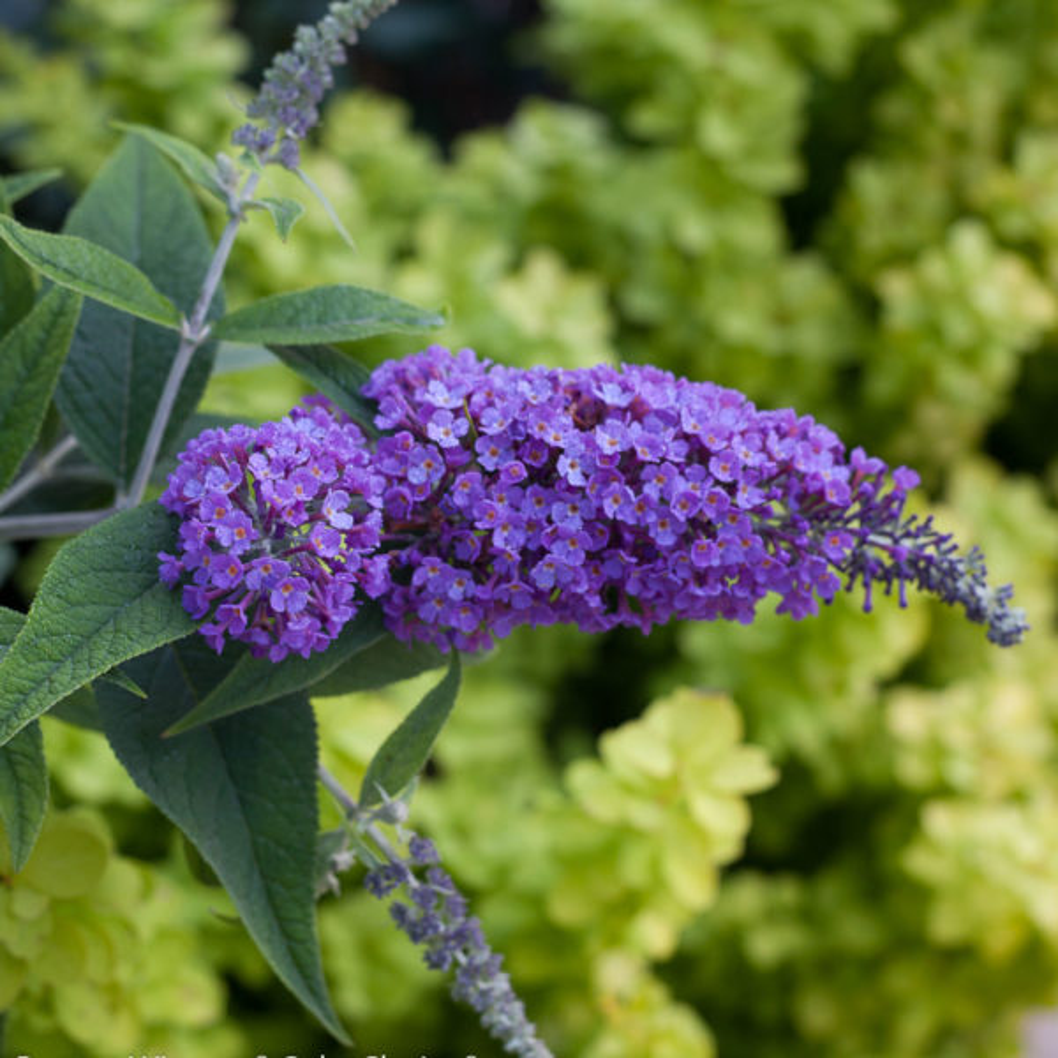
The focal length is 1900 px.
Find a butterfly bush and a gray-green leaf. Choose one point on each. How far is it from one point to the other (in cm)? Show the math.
Butterfly bush: pixel (543, 508), depth ≈ 31.2 cm
Gray-green leaf: pixel (237, 803), depth ≈ 31.9 cm
Gap in the image plane ≈ 7.1 cm
Depth gap = 31.9 - 31.2 = 0.7 cm
Straight-line distance = sqrt(gap in the image plane^2 + depth gap^2) = sqrt(7.1^2 + 0.7^2) = 7.1 cm
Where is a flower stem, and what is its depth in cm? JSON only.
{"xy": [189, 344], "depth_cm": 34.0}
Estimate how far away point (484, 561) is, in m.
0.318
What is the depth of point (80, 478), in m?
0.400
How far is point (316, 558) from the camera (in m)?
0.299
